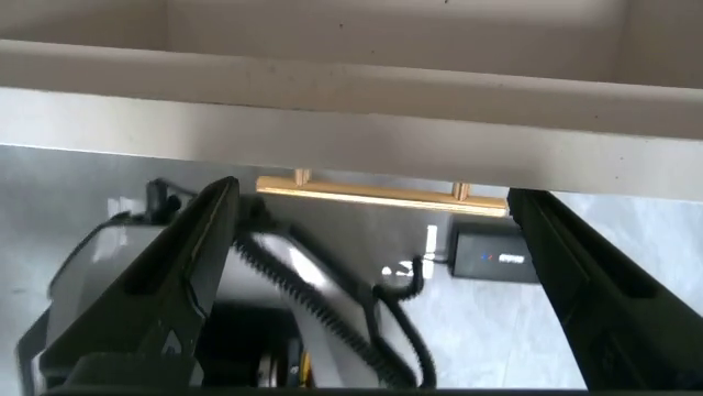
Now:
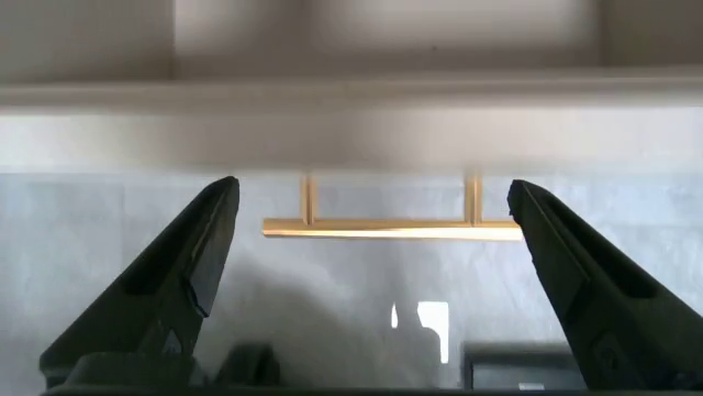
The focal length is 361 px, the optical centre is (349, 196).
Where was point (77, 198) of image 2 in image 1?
hidden
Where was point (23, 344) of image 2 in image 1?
[18, 180]
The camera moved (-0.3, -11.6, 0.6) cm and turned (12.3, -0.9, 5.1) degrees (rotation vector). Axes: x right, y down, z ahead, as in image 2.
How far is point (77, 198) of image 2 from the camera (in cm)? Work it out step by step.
Match in image 1: hidden, so can't triangulate
Depth: about 73.1 cm
